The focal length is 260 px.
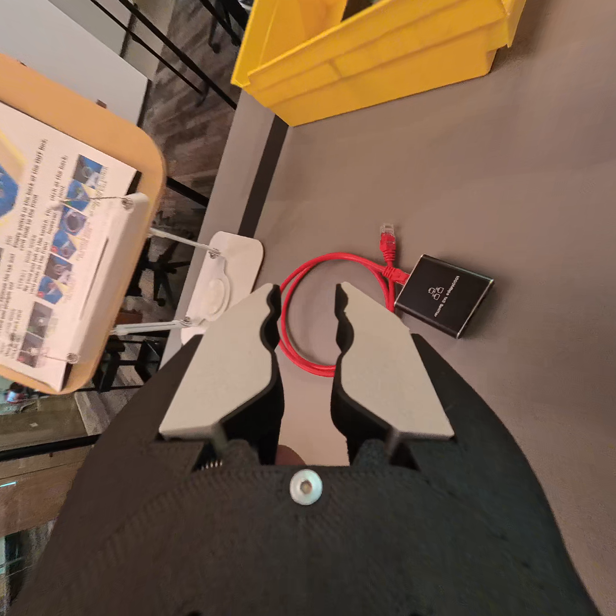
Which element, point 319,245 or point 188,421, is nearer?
point 188,421

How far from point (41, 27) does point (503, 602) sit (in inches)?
199.88

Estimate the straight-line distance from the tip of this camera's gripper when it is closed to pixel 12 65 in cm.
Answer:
39.6

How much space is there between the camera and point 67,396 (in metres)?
3.363

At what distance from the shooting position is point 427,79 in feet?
0.850

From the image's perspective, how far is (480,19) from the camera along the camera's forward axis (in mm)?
195

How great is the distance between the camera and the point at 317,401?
0.295 m

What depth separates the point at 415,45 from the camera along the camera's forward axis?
0.227 m

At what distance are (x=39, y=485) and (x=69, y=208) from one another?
3351 millimetres

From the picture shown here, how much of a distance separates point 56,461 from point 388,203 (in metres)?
3.555

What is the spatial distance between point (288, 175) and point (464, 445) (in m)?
0.411

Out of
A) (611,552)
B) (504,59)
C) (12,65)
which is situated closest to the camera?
(611,552)

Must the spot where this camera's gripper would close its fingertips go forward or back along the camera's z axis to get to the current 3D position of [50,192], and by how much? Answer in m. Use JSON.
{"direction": "forward", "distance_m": 0.139}

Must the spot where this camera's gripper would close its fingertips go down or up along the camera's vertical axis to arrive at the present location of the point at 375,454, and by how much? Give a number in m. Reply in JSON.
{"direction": "down", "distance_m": 0.043}

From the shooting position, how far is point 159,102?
3310 mm

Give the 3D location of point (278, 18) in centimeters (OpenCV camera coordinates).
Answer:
(-4.0, -39.2, 35.0)

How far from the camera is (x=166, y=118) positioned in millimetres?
3072

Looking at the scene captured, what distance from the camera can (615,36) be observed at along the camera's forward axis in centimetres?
18.9

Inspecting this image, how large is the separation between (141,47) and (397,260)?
18.071ft

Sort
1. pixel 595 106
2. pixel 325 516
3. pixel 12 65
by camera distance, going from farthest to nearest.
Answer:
1. pixel 12 65
2. pixel 595 106
3. pixel 325 516

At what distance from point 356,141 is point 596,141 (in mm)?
220

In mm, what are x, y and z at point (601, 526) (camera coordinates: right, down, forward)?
(177, 132, 156)

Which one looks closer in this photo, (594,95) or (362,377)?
(362,377)

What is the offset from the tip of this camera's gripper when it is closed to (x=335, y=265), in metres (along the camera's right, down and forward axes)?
(0.033, -0.040, 0.169)

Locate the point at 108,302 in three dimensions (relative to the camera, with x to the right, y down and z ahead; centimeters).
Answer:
(-23.0, -0.7, 29.8)

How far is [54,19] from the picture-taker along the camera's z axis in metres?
2.865

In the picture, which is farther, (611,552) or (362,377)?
(611,552)
